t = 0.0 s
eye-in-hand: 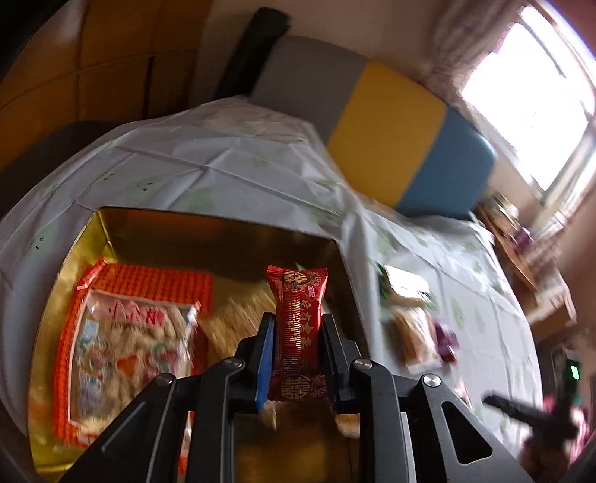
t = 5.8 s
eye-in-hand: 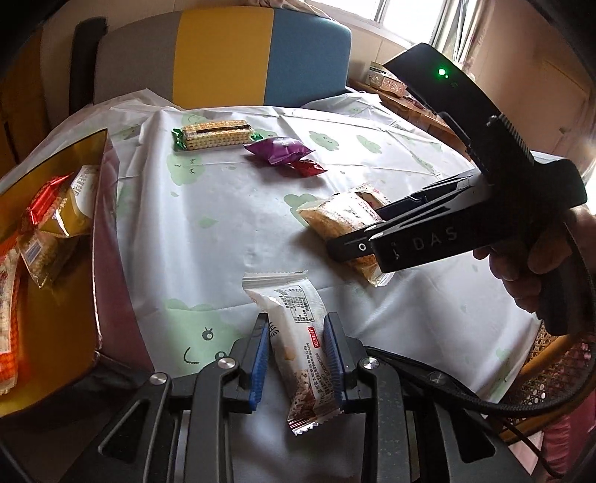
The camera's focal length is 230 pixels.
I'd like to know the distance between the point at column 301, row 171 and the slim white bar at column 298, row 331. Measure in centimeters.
18 centimetres

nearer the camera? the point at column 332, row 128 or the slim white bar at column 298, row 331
the slim white bar at column 298, row 331

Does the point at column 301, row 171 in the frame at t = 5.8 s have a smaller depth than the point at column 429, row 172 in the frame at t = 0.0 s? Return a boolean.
true

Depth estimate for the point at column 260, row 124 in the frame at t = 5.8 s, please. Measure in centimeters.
31 centimetres

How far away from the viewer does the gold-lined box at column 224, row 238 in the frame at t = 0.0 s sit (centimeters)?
23 centimetres

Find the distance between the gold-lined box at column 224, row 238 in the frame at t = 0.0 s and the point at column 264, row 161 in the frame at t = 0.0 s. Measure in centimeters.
24 centimetres

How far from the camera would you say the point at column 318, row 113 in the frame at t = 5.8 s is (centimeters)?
41 centimetres

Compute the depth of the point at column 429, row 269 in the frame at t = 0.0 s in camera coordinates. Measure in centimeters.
39 centimetres

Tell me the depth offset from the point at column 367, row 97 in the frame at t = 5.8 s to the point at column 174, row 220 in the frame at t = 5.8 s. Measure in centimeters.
-59 centimetres

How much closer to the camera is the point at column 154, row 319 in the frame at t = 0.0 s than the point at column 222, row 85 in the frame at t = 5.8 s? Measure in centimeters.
49 centimetres

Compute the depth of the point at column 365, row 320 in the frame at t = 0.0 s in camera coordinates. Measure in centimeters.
25 centimetres

